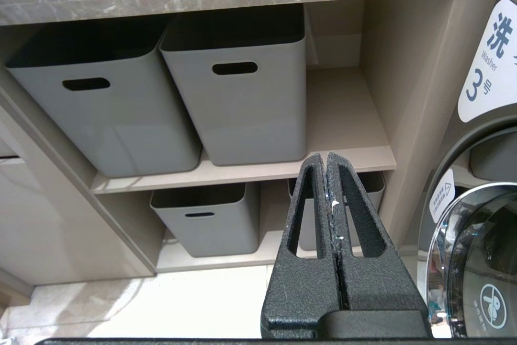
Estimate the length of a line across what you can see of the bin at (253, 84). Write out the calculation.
Actual size ≈ 22.9 cm
Edges: (179, 89), (305, 81)
Size in the image = sqrt((305 - 179)^2 + (89 - 81)^2) = 126 px
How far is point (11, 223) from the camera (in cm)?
75.5
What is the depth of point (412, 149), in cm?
61.4
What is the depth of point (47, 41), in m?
0.607
